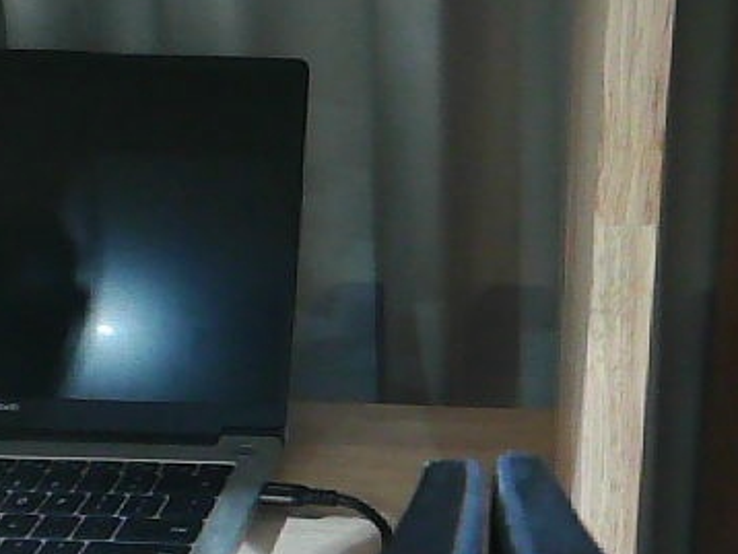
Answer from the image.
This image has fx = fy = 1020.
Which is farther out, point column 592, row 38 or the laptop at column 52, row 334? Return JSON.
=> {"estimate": "laptop at column 52, row 334"}
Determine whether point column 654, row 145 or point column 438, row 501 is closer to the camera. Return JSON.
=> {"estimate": "point column 438, row 501"}
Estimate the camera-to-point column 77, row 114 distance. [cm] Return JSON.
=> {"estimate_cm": 61.5}
